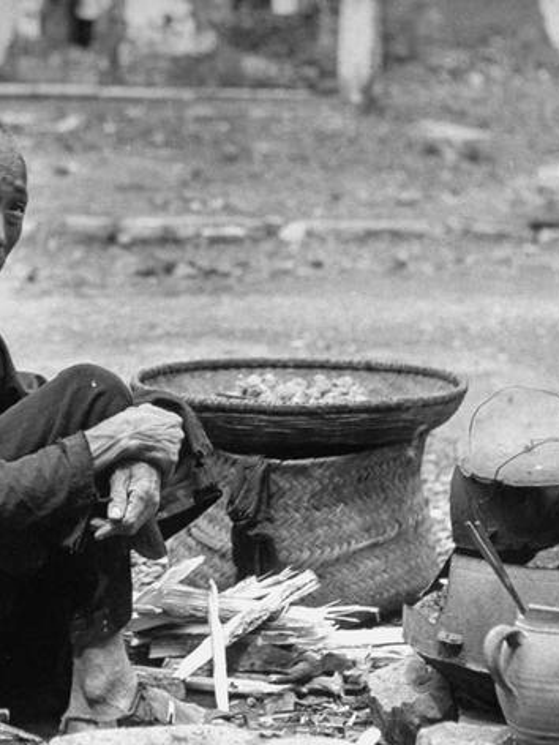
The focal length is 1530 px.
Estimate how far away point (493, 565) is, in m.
3.361
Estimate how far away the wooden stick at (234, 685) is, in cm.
404.3
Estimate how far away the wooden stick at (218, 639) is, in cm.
400.8
